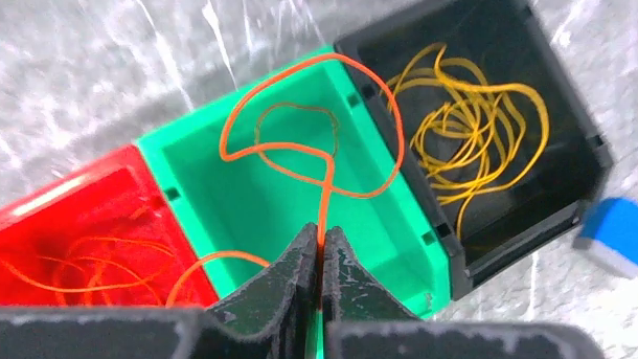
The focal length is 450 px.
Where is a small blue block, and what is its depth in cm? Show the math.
Pixel: (613, 239)
Edges: (602, 266), (632, 201)
Span in the image = sqrt((632 - 602)**2 + (266 - 201)**2) = 72 px
Real span ~ 5.4 cm
Distance = focal length * real span / span in the image = 450 * 5.4 / 72 = 33.8 cm
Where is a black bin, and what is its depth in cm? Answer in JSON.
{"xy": [478, 18], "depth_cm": 29.8}
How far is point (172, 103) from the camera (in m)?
0.32
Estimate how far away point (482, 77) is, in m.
0.33
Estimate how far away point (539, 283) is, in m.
0.34
